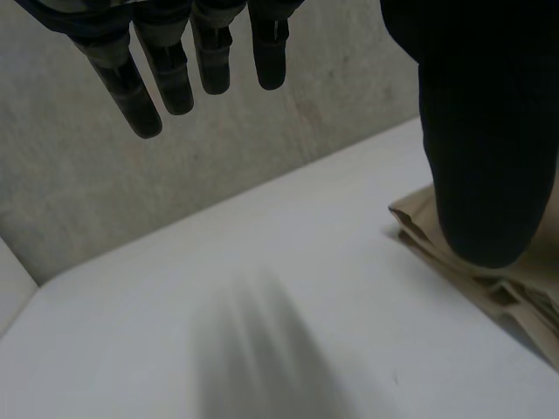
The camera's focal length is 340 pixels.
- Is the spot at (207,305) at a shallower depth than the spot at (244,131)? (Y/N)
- Y
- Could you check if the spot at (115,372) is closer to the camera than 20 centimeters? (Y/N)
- N
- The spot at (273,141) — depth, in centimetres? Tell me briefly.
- From where the picture was taken, the spot at (273,141) is about 67.8 centimeters away.
